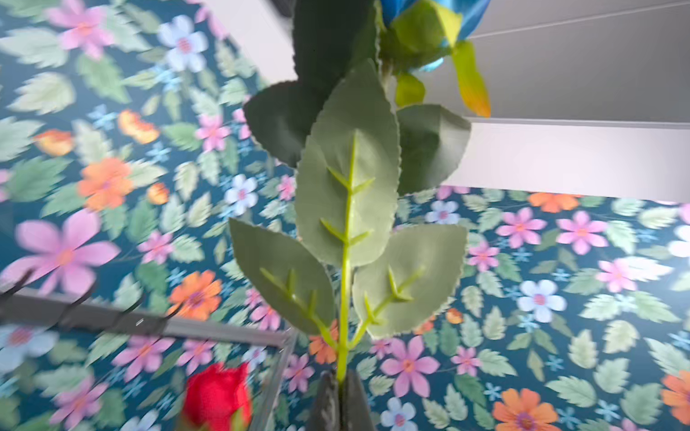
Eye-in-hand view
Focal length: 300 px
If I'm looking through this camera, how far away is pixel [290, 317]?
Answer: Estimated at 3.8 inches.
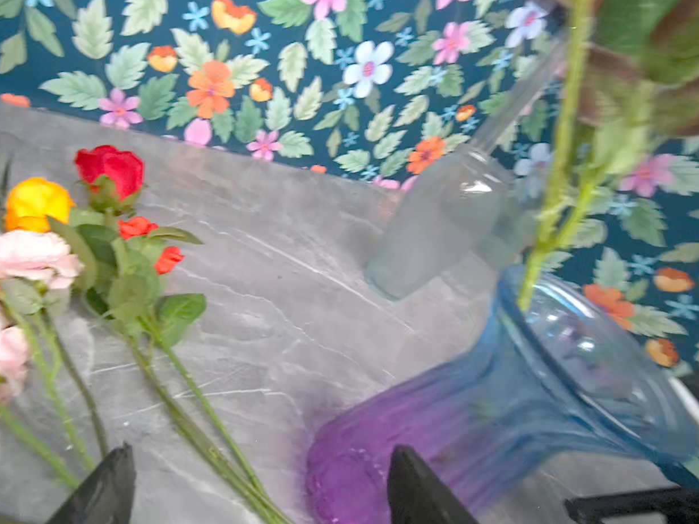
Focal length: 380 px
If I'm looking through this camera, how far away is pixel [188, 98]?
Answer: Estimated at 21.0 inches.
